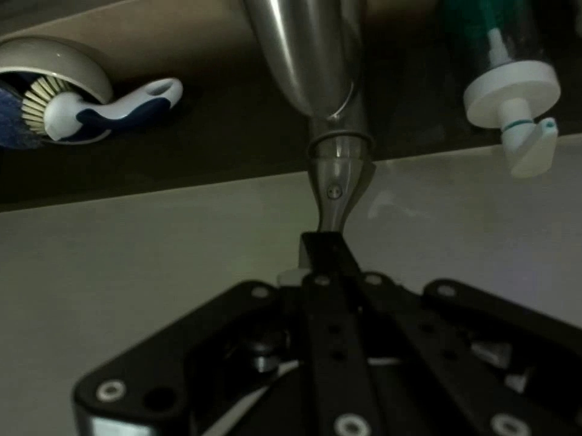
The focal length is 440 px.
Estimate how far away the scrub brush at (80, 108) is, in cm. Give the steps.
Actual size ≈ 14.1 cm
Endpoints: (21, 108), (168, 110)
Size in the image = √((168 − 21)² + (110 − 108)²) = 147 px
Depth = focal length × actual size / size in the image = 440 × 14.1 / 147 = 42.2 cm
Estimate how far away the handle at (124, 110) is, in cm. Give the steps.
Actual size ≈ 10.1 cm
Endpoints: (85, 123), (181, 92)
Size in the image = √((181 − 85)² + (123 − 92)²) = 101 px
Depth = focal length × actual size / size in the image = 440 × 10.1 / 101 = 44.0 cm
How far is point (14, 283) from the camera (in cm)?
51.3
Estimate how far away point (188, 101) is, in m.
0.491
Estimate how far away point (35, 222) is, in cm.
53.3
